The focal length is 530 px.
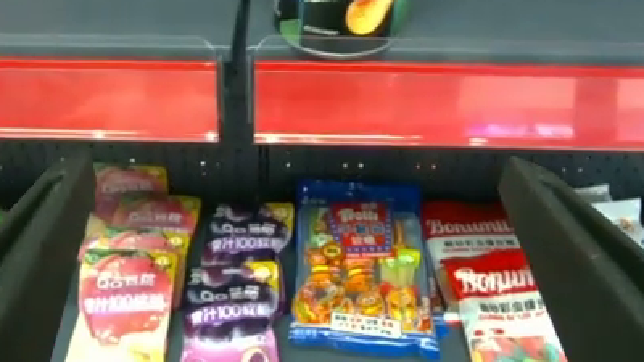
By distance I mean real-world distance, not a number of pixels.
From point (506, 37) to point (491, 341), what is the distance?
41.4 cm

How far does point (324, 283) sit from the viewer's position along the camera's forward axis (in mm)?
612

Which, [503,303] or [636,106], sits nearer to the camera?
[636,106]

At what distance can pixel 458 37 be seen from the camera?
0.880 feet

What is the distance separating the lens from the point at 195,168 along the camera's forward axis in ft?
2.329

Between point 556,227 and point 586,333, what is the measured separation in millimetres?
21

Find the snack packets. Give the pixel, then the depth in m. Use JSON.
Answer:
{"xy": [229, 301], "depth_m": 0.608}

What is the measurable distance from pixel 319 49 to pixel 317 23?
0.012m

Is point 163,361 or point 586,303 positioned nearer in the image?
point 586,303

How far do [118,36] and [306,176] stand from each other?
1.546 feet

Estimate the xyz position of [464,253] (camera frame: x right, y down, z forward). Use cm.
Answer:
(16.9, 8.9, 66.6)

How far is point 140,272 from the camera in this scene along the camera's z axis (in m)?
0.594

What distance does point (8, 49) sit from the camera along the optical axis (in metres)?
0.249

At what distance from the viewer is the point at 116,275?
1.937 ft

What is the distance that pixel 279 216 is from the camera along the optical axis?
690 mm

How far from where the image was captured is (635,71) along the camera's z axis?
10.50 inches

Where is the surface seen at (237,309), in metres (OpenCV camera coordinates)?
(-0.097, 0.148, 0.600)

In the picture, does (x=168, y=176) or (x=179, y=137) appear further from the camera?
(x=168, y=176)
